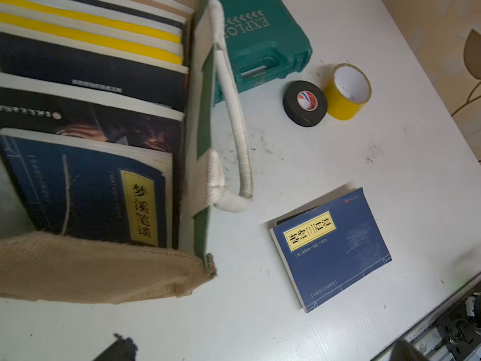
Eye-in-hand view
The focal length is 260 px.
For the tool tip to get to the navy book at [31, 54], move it 18.1 centimetres left, 9.8 centimetres up and 16.9 centimetres forward.
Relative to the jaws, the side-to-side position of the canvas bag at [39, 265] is 12.8 centimetres left.
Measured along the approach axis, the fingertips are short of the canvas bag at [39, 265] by 5.6 centimetres.
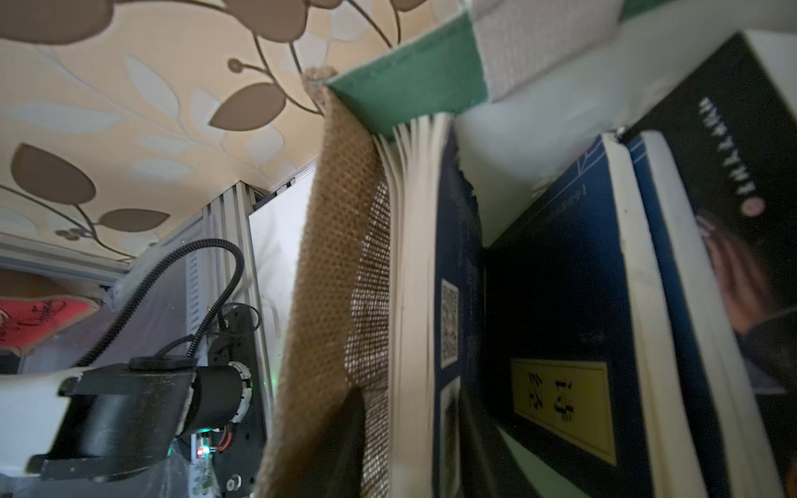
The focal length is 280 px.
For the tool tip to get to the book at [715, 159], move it 11.2 centimetres right, 6.8 centimetres up and 4.1 centimetres forward.
